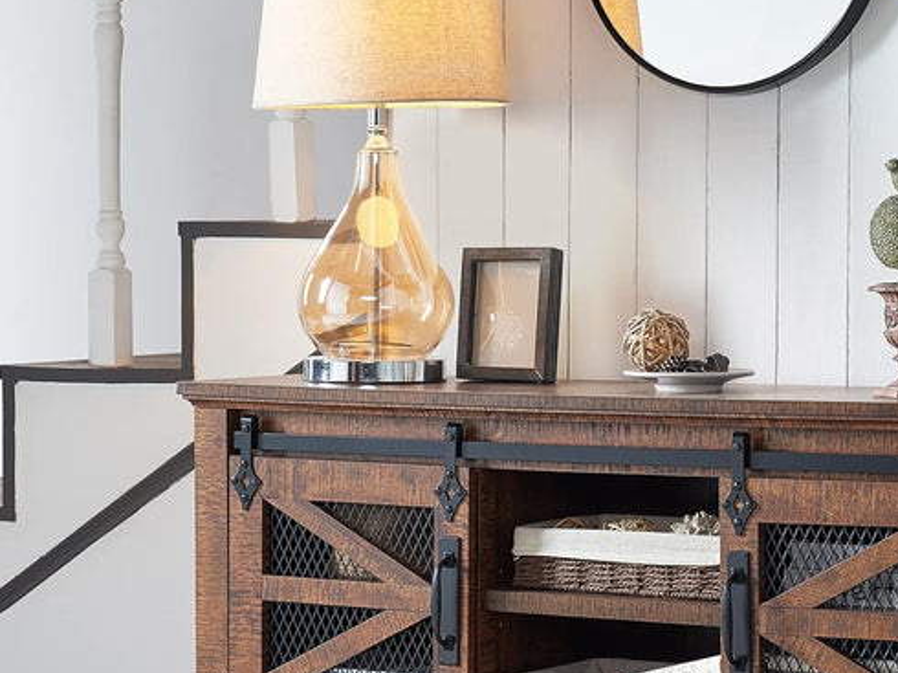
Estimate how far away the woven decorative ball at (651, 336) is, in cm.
553.4
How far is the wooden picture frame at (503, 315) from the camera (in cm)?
577.6
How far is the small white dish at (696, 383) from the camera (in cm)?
525.5
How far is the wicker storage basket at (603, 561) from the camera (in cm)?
521.2
